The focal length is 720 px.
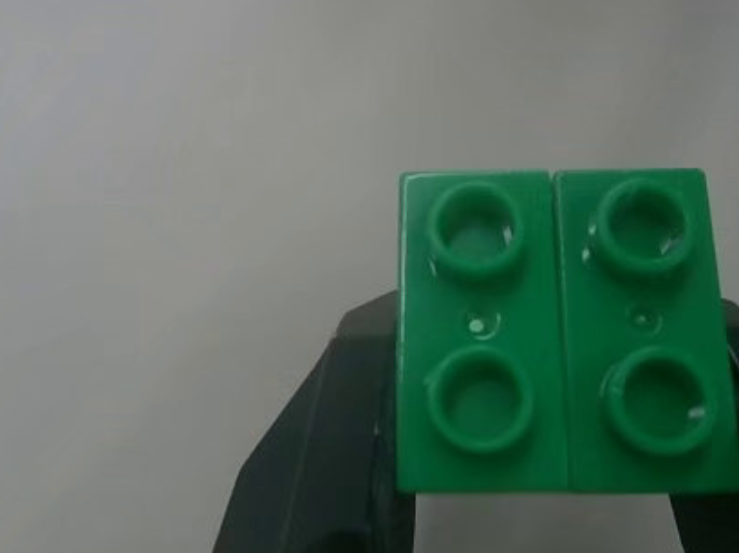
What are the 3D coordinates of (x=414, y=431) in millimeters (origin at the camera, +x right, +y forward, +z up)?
(5, 70, -15)

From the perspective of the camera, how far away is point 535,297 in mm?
72

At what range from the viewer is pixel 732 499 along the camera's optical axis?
2.69 inches

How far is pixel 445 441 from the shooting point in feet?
0.228

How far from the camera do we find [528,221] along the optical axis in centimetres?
7.4

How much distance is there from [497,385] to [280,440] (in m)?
0.022

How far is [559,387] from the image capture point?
7.0 centimetres

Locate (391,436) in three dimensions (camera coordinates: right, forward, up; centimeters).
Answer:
(0.2, 7.2, -1.6)

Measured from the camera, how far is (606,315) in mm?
71

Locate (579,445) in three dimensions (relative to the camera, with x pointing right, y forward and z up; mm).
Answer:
(21, 68, -17)

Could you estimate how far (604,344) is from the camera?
70mm

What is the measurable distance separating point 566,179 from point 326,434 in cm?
3.6

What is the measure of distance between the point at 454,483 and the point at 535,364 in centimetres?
1.4

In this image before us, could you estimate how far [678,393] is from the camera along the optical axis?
0.222 feet

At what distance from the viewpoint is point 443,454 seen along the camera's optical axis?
6.9 centimetres
